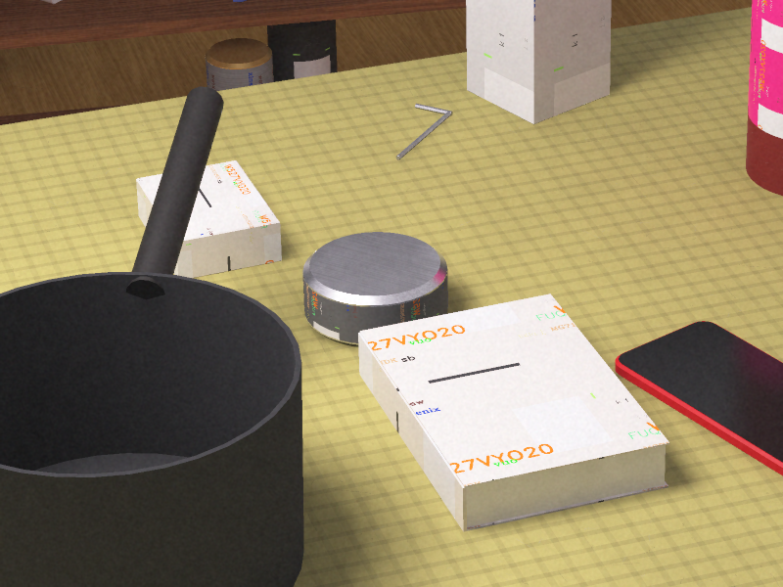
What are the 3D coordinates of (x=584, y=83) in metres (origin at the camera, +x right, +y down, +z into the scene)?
(0.129, -0.140, 2.047)

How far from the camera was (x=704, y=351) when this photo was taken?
5.766 ft

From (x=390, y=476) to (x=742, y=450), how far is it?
0.635ft

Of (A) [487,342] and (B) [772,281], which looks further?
(B) [772,281]

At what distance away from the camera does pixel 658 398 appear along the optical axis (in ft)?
5.665

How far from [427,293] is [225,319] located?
7.40 inches

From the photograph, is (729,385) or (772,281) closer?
(729,385)

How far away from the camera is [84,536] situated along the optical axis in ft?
4.858

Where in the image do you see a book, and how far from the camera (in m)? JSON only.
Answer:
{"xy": [511, 412], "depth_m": 1.667}

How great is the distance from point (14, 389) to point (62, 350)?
0.033 metres

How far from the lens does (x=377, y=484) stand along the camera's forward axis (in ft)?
5.446

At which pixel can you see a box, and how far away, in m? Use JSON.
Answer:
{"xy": [221, 223], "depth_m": 1.863}

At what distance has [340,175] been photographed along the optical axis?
77.74 inches

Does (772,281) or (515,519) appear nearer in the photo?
(515,519)

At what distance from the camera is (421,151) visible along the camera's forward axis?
2.002 metres

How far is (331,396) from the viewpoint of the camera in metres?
1.740

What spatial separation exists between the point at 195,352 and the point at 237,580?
165 millimetres

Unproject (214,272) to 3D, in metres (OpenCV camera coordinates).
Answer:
(-0.107, -0.013, 1.864)

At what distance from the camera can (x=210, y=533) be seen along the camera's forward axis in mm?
1501
